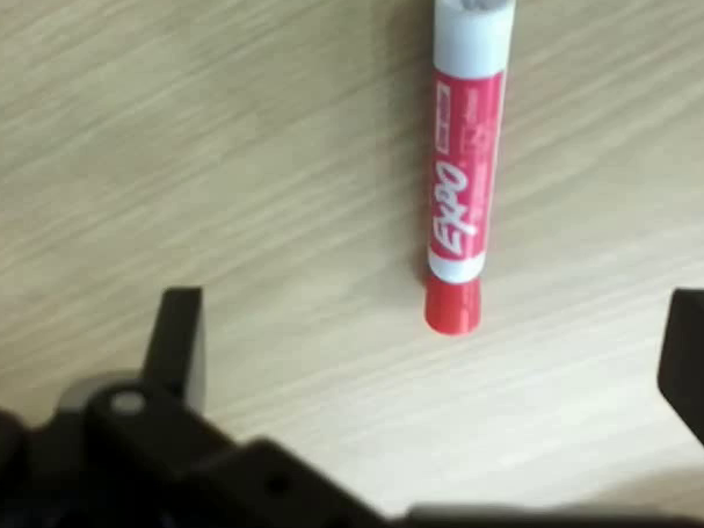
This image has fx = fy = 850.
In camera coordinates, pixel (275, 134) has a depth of 23 cm.
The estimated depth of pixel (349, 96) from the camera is 23 cm.
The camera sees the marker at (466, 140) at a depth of 22 cm.
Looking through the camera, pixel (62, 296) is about 26 cm away.
